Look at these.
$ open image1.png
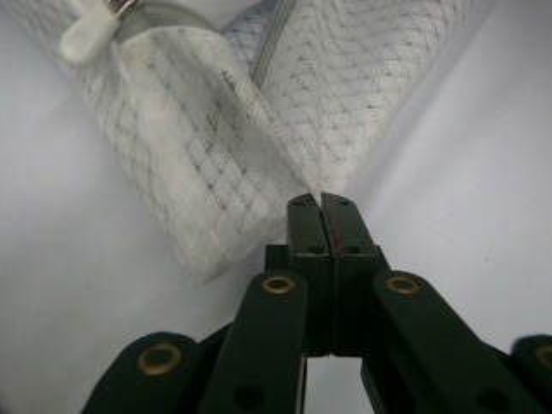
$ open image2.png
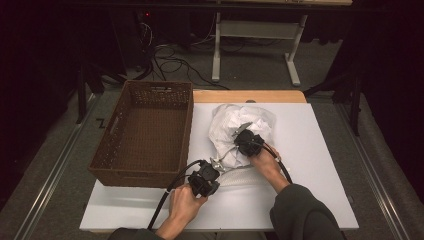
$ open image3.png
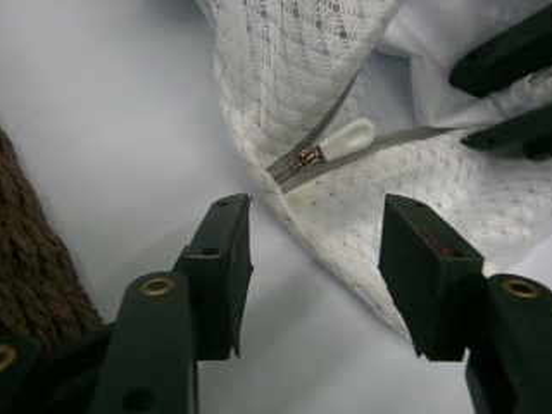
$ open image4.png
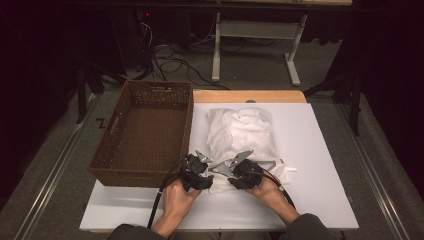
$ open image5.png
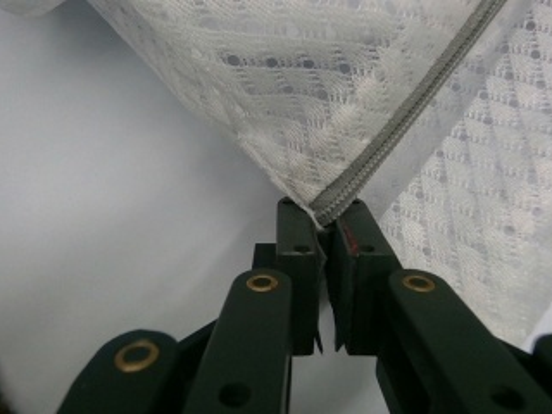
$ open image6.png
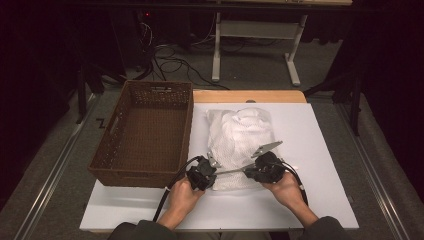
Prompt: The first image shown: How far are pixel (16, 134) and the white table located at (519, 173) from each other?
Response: 19.3 centimetres

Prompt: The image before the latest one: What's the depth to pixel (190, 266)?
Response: 11.2 centimetres

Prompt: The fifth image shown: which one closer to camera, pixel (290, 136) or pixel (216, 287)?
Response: pixel (290, 136)

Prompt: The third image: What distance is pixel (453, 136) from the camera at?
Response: 14.9 centimetres

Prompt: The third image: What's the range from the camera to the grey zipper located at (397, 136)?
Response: 14.9 centimetres

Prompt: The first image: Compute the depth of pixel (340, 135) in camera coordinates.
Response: 12.8 centimetres

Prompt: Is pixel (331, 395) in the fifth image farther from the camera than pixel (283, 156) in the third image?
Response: no

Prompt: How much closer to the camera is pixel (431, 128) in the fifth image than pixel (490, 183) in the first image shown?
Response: 4.6 centimetres

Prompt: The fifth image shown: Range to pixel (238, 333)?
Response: 4.8 centimetres

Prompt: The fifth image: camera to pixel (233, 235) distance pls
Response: 11.4 centimetres

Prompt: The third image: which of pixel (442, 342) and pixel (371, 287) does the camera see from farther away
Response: pixel (371, 287)

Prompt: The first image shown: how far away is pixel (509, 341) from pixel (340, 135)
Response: 9.5 centimetres

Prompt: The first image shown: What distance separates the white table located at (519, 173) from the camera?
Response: 14.6 centimetres

